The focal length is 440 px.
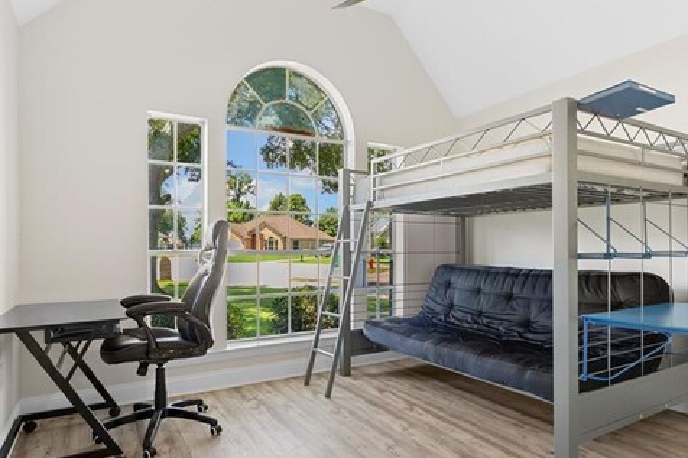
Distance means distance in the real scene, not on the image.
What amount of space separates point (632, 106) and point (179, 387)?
3.26 m

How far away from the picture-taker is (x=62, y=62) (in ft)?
9.66

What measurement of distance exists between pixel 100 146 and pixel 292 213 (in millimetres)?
1528

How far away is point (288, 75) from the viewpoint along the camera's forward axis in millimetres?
3947

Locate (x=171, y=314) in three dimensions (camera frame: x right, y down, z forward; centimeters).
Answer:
(-94, 47, 237)

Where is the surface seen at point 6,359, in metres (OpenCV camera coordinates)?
(-1.85, 0.72, 2.38)

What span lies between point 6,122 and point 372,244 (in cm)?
288

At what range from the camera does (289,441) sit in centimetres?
239

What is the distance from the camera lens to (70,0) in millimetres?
2990

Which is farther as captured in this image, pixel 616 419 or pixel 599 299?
pixel 599 299

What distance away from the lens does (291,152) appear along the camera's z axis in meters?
3.93

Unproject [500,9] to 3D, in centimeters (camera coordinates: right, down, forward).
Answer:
(122, -170, 359)

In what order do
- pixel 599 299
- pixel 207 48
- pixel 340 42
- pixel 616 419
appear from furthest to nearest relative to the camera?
pixel 340 42 → pixel 207 48 → pixel 599 299 → pixel 616 419

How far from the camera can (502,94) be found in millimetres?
4113

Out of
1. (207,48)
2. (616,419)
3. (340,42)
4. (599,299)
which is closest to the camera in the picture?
(616,419)

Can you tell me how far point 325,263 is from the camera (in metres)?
4.03

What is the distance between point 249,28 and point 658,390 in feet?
12.2

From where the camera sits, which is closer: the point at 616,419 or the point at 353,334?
the point at 616,419

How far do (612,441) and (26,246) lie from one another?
3.65 meters

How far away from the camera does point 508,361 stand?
8.27ft

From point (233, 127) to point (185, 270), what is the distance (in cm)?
121

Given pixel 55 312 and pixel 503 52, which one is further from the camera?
pixel 503 52

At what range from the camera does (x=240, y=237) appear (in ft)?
11.9
